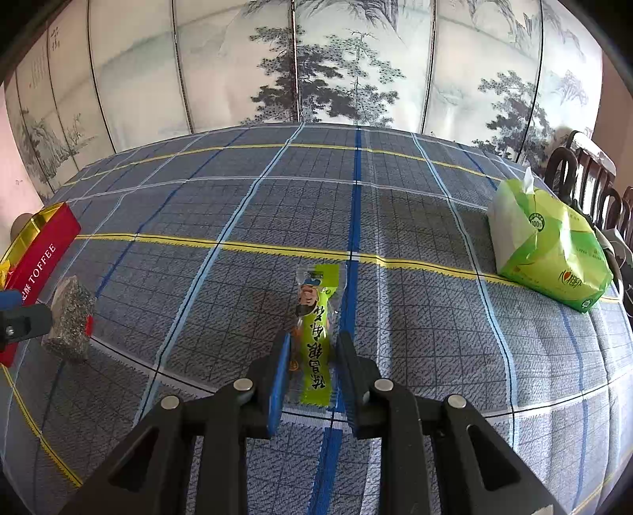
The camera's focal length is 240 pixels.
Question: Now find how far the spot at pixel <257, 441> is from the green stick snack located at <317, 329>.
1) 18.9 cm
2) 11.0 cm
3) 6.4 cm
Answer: 3) 6.4 cm

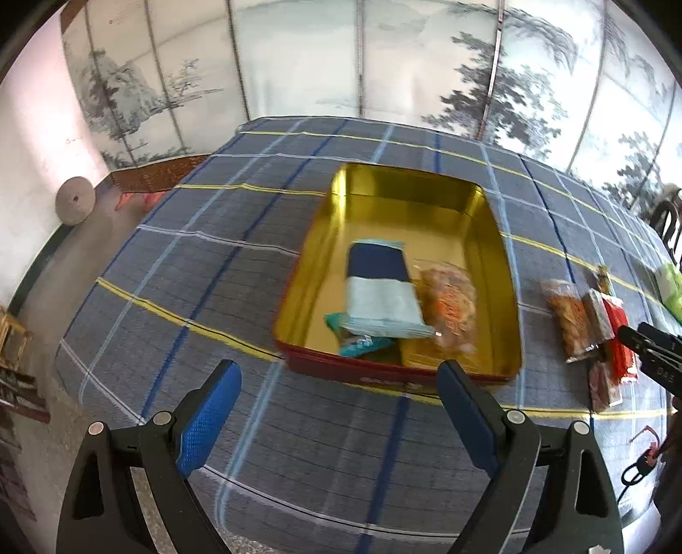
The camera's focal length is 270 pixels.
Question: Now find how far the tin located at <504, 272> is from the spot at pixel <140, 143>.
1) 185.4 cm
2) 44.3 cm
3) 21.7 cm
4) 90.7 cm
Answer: 1) 185.4 cm

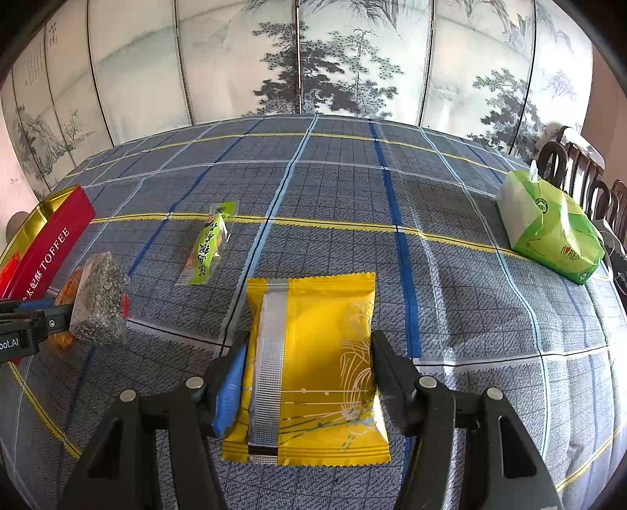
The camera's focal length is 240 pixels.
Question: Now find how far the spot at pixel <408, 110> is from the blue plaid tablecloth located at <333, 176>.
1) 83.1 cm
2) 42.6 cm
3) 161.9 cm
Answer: 1) 83.1 cm

